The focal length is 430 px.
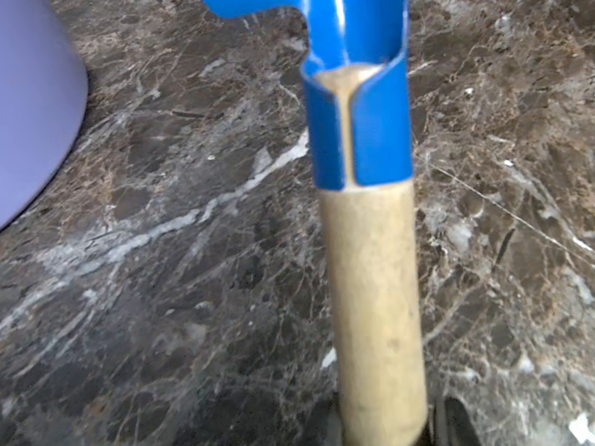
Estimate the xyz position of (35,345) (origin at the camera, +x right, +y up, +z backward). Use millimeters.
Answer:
(-93, -41, -192)

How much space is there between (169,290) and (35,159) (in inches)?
3.18

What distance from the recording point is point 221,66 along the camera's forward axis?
243mm

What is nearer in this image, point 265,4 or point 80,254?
point 265,4

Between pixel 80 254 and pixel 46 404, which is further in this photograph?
pixel 80 254

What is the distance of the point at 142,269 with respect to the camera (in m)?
0.20

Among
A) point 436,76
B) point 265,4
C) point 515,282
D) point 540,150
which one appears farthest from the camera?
point 436,76

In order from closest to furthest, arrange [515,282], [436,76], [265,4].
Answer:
1. [265,4]
2. [515,282]
3. [436,76]

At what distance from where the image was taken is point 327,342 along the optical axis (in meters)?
0.17

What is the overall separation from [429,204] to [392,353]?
0.389 feet

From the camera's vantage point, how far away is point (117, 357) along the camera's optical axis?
0.18m

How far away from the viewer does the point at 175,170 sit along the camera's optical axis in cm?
21.7

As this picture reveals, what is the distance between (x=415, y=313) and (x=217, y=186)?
144 millimetres

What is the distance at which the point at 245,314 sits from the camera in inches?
7.11

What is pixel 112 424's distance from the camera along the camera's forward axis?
0.570 ft

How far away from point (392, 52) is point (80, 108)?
0.20 m

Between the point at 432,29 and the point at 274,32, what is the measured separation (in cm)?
9.2

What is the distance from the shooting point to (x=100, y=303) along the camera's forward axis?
0.638ft

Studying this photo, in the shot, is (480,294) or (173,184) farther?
(173,184)

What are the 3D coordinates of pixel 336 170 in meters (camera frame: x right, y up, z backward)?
(0.007, 0.009, -0.074)

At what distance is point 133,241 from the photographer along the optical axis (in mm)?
204

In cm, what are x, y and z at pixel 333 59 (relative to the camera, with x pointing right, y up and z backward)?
(0.7, 2.7, -7.4)

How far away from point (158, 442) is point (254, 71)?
0.16 m
